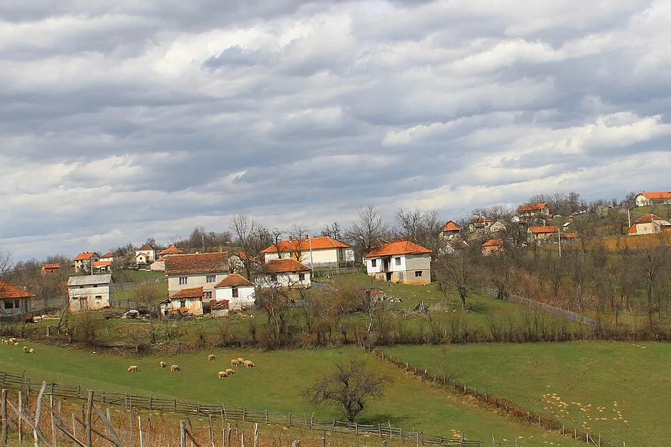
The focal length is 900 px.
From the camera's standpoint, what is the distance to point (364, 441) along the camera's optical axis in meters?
47.3

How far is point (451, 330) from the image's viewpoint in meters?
74.2

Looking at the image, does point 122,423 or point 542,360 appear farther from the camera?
point 542,360

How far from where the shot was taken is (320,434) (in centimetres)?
4796

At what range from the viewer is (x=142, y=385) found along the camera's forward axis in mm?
60956

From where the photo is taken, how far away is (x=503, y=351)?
7050cm

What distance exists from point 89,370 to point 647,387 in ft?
128

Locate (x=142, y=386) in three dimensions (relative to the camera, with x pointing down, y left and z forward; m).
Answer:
(10.73, 12.54, 60.41)

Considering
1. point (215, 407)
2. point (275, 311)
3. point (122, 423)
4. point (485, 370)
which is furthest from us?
point (275, 311)

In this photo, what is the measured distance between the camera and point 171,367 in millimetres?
67256

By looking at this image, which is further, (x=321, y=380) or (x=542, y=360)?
(x=542, y=360)

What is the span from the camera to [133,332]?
261 feet

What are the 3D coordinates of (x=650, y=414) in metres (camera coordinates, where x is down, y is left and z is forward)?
(12.42, -20.44, 57.13)

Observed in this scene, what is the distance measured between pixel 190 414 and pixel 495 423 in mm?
18565

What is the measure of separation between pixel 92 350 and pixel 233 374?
13.2 m

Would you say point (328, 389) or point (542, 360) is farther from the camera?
point (542, 360)

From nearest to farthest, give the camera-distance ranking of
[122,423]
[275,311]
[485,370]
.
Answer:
[122,423]
[485,370]
[275,311]

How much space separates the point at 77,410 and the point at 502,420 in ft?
88.4

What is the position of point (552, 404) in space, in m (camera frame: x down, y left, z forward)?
(12.01, -14.44, 58.96)

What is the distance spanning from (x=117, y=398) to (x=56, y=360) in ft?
59.8

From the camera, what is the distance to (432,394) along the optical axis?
201 feet

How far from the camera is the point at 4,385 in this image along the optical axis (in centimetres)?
3702

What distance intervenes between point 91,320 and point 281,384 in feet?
74.9
